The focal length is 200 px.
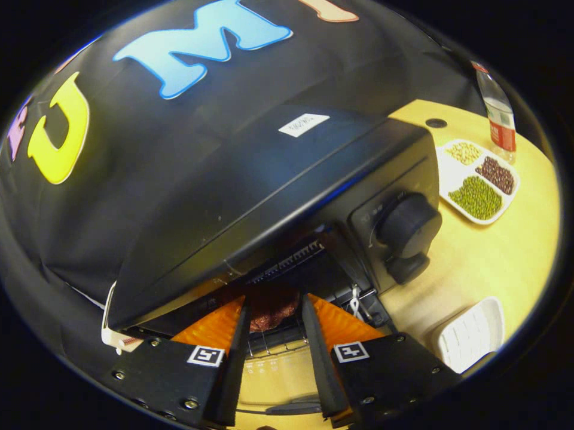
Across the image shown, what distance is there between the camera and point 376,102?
34.5cm

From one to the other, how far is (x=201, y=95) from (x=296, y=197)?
358mm

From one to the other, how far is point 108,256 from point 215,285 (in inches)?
20.45

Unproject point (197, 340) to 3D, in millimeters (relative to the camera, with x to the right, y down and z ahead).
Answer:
(-44, 73, 69)

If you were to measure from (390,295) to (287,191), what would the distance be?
0.195m

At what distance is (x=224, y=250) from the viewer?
80 millimetres

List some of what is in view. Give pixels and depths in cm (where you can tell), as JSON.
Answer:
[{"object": "food", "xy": [272, 310]}, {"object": "electric oven", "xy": [269, 190], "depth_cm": 9.2}, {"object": "bottle", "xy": [497, 113]}]

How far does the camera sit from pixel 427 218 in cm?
7.5

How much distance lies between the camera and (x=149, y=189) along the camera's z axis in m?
0.343

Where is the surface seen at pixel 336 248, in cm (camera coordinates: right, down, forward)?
(2.4, 1.8, 8.9)

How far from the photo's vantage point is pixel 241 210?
9.4 cm

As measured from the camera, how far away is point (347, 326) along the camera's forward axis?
8.7 cm

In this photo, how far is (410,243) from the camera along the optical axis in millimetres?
79

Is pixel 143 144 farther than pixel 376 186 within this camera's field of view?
Yes

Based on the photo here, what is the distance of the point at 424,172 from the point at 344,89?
1.239 feet

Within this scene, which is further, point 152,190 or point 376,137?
point 152,190

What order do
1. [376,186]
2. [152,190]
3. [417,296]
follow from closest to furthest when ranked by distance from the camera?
[376,186] → [417,296] → [152,190]

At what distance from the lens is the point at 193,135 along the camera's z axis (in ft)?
1.029
